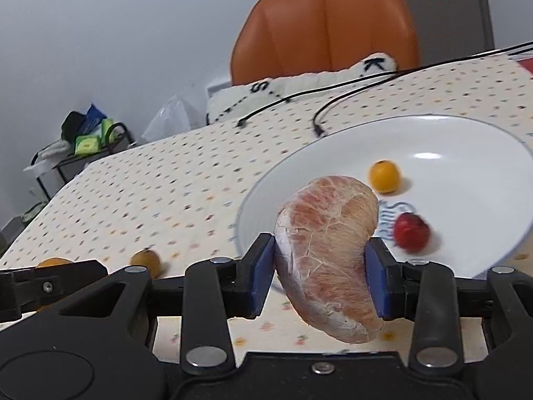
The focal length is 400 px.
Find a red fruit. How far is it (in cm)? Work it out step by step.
Pixel: (412, 233)
Edge pixels: (396, 218), (424, 247)
Span in pixels = sqrt((424 - 396)**2 + (247 - 218)**2) = 40 px
Actual span ~ 2.5 cm
Depth = focal length * actual span / span in pixels = 400 * 2.5 / 40 = 25.0 cm
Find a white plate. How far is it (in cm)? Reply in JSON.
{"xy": [473, 180], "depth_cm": 27.1}
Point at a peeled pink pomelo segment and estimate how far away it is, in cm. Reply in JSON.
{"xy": [324, 228], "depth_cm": 13.0}
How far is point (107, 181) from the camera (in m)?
0.509
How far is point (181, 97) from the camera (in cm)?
166.6
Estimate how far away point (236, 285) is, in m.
0.094
